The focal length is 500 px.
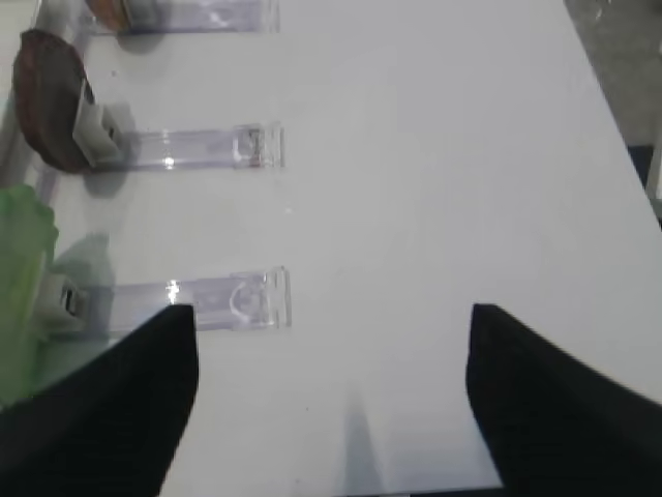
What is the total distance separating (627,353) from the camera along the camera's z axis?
31.9 centimetres

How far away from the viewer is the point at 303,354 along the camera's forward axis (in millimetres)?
314

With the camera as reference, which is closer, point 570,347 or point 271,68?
point 570,347

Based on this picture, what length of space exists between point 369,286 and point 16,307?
203 mm

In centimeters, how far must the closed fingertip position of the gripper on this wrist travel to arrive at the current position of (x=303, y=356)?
19.9

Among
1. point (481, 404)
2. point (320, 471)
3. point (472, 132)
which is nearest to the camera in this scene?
point (481, 404)

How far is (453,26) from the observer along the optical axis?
1.524ft

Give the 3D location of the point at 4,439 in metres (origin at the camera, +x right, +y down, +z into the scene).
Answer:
(-0.042, 0.027, 0.065)

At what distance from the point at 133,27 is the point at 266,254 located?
252 mm

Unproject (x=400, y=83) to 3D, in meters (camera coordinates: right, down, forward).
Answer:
(0.056, -0.126, 0.429)

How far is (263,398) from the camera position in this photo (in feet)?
0.988

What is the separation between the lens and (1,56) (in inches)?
17.07

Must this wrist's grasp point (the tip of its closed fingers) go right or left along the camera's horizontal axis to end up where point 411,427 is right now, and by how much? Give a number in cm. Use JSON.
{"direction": "right", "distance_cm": 4.5}

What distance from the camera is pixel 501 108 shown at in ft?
1.368

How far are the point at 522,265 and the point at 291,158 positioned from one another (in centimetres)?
18.5

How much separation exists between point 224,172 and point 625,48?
65.51 inches

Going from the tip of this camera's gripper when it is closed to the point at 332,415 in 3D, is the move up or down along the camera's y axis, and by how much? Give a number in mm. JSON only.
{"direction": "down", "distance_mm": 82}

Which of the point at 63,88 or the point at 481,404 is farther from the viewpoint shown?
the point at 63,88

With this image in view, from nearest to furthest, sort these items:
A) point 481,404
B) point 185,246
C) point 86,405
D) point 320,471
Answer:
1. point 86,405
2. point 481,404
3. point 320,471
4. point 185,246

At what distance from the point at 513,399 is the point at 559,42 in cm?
44.4

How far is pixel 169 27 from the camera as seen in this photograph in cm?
45.4

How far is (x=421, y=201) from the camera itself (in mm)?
372

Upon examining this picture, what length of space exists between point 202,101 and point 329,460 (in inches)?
11.29

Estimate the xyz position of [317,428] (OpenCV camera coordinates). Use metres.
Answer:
(-0.010, 0.113, 0.293)

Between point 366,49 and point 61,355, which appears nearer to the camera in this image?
point 61,355

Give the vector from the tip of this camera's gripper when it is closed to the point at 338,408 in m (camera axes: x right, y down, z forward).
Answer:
(0.003, 0.079, 0.177)

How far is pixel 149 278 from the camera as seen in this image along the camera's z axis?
338 millimetres
